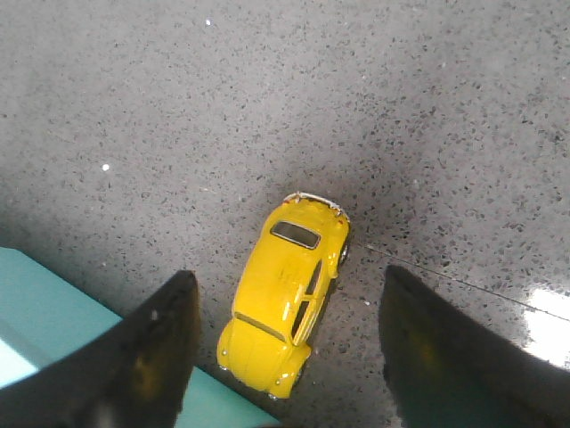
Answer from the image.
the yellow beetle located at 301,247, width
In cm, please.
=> Maybe 5 centimeters.
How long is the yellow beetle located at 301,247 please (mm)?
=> Estimated 108 millimeters.
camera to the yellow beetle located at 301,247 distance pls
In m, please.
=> Depth: 0.23 meters.
